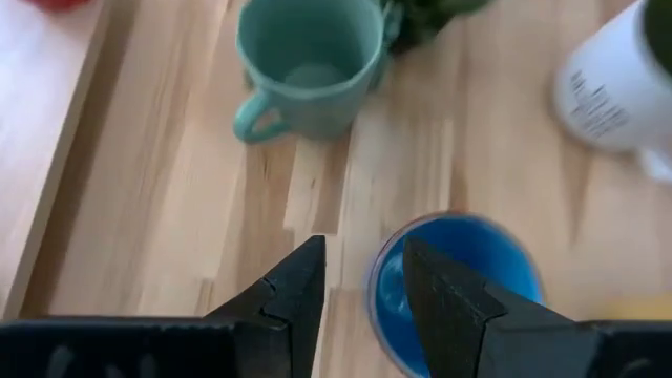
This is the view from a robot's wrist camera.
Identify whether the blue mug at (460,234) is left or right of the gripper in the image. Right, as far as I can tell.
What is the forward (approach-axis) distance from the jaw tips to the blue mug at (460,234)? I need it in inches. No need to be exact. 3 in or so.
